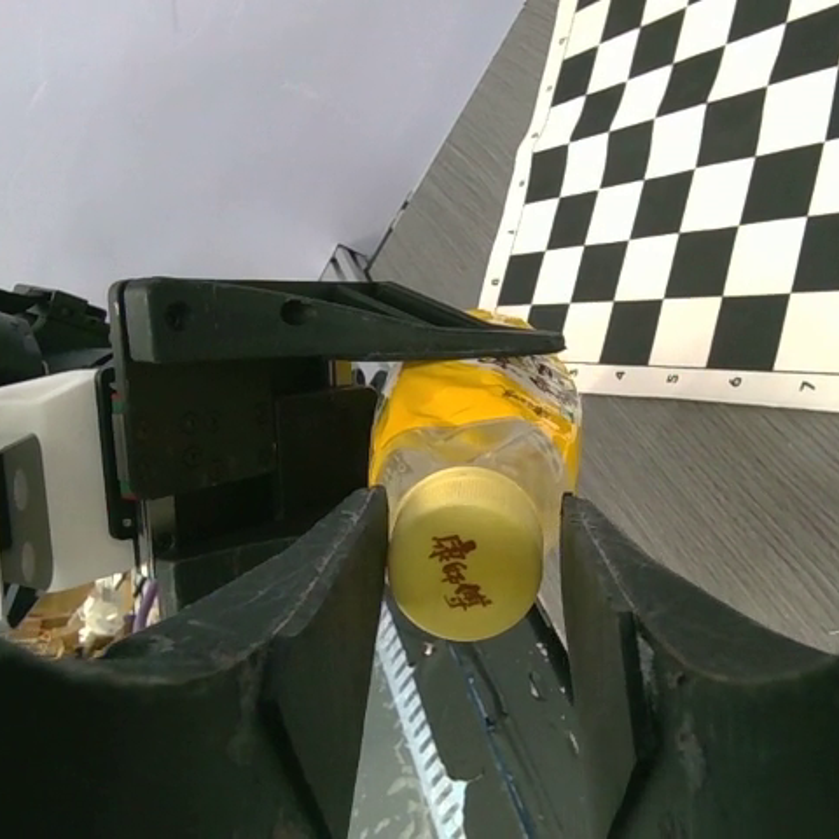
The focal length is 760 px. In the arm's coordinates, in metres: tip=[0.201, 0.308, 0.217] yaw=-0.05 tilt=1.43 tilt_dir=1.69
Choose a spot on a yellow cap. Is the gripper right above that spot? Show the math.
Yellow cap: pixel (467, 523)
Spot straight below the gripper: (469, 506)
Offset right in the image: about 0.007 m
Offset up in the image: about -0.007 m
Image right, in the arm's axes = (cos(yaw), sin(yaw)) = (cos(-0.05), sin(-0.05)) = (0.999, -0.050)
Image up, in the arm's axes = (-sin(yaw), cos(yaw)) = (0.050, 0.999)
Move = offset right * image right + offset up * image up = 0.007 * (0.999, -0.050) + (-0.007) * (0.050, 0.999) = (0.007, -0.007) m
Goal = tip + move = (0.201, 0.308) + (0.007, -0.007) = (0.208, 0.301) m
Distance to move = sqrt(0.007^2 + (-0.007)^2) = 0.010 m
Lined up (within 0.02 m)? 0.010 < 0.02, so yes
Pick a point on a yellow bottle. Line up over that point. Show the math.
Yellow bottle: pixel (478, 441)
Spot straight below the gripper: (469, 506)
Offset right in the image: about -0.010 m
Offset up in the image: about 0.022 m
Image right, in the arm's axes = (cos(yaw), sin(yaw)) = (cos(-0.05), sin(-0.05)) = (0.999, -0.050)
Image up, in the arm's axes = (-sin(yaw), cos(yaw)) = (0.050, 0.999)
Move = offset right * image right + offset up * image up = -0.010 * (0.999, -0.050) + 0.022 * (0.050, 0.999) = (-0.009, 0.022) m
Goal = tip + move = (0.201, 0.308) + (-0.009, 0.022) = (0.192, 0.330) m
Distance to move = sqrt((-0.009)^2 + 0.022^2) = 0.024 m
Lined up to begin with (within 0.02 m)? 0.024 >= 0.02, so no
